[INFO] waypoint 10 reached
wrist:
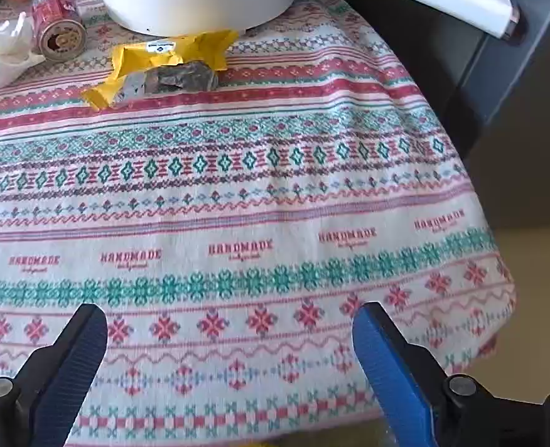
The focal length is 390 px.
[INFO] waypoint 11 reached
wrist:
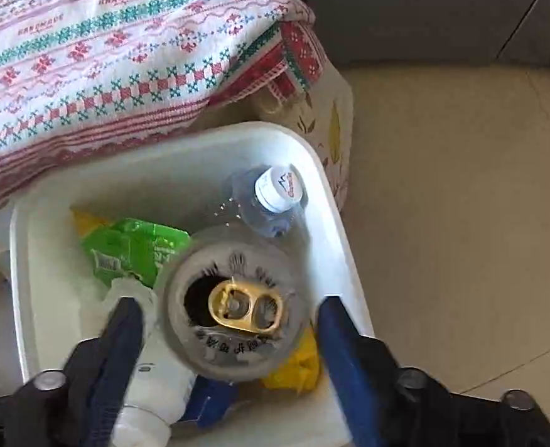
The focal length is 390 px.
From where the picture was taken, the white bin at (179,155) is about 258 millimeters away.
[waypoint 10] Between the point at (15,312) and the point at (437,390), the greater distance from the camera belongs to the point at (15,312).
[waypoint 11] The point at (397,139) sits 570 millimeters from the camera.
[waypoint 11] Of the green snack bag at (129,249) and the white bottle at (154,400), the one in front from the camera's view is the white bottle.
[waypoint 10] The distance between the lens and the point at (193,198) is 256 millimeters.
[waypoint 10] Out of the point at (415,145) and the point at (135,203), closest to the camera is the point at (135,203).
